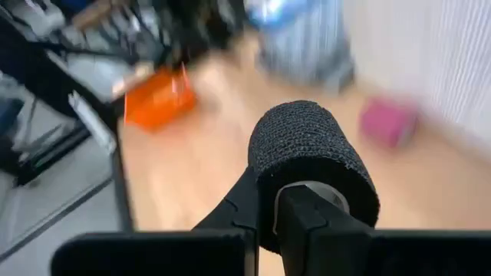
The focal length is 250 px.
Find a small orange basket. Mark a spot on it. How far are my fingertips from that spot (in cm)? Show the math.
Where the fingertips would meet: pixel (269, 180), depth ≈ 10.9 cm
Small orange basket: pixel (159, 88), depth ≈ 57.8 cm
Forward = object depth - fingertip depth = 57.8 - 10.9 = 46.9 cm
Right of the fingertips ≈ -21.1 cm
Down from the fingertips ≈ -13.3 cm
Total distance = √(forward² + right² + down²) = √(46.9² + (-21.1)² + (-13.3)²) = 53.1 cm
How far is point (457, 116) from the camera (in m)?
0.266
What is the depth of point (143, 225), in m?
0.404
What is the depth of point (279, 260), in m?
0.293
